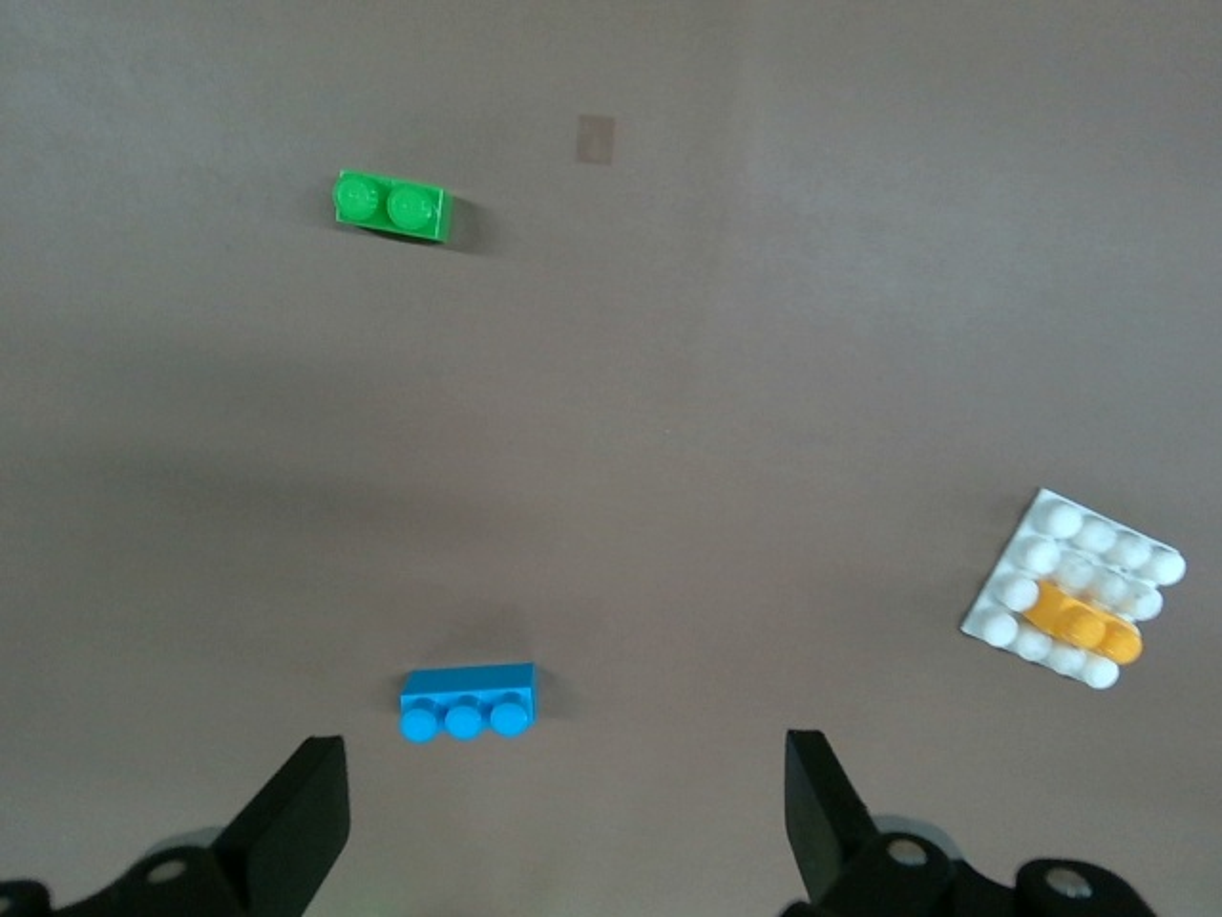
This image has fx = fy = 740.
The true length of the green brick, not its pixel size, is 6.9 centimetres.
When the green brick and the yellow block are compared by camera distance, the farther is the yellow block.
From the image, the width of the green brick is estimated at 3.1 centimetres.
